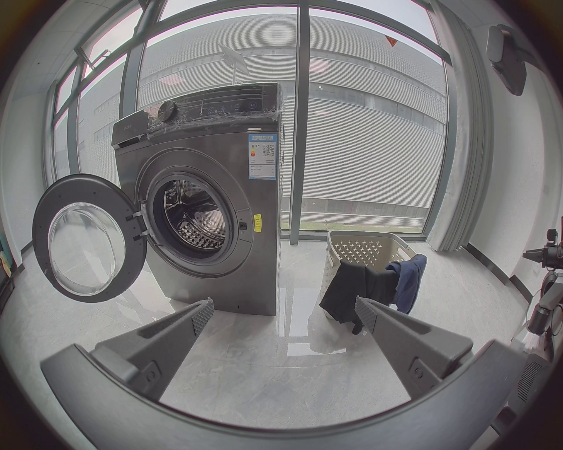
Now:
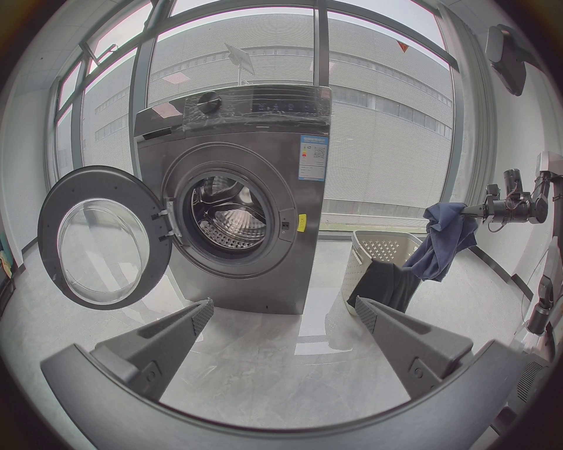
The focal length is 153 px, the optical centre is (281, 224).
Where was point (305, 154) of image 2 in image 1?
[253, 153]
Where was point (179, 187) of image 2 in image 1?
[149, 190]
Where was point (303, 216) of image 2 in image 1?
[259, 216]
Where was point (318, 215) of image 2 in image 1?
[276, 215]
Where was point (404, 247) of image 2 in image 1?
[388, 248]
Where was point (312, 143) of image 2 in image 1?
[260, 141]
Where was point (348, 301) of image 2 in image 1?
[321, 304]
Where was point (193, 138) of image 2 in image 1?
[156, 145]
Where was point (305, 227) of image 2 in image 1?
[261, 227]
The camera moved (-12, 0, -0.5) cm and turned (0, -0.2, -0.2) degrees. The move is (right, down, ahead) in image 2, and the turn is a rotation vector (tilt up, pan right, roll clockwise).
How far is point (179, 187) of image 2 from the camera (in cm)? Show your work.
Same point in image 1: (149, 190)
Lens distortion: too large to triangulate
Depth ≈ 40.4 cm
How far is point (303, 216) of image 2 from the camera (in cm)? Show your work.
Same point in image 1: (259, 216)
Lens distortion: small
With the camera's turn undone = (259, 216) rotated by (0, 0.2, 0.2) degrees = (260, 216)
Disparity in x = 260 − 303 = -43 px
Pixels from centre = 260 − 281 = -21 px
Depth = (focal length × move right − pixels from centre × move ahead) ÷ disparity = (153 × (-12) − (-21) × (-0.5)) ÷ (-43) = (-1836 − 10.5) ÷ (-43) = -1846.5 ÷ (-43) = 42.9 cm
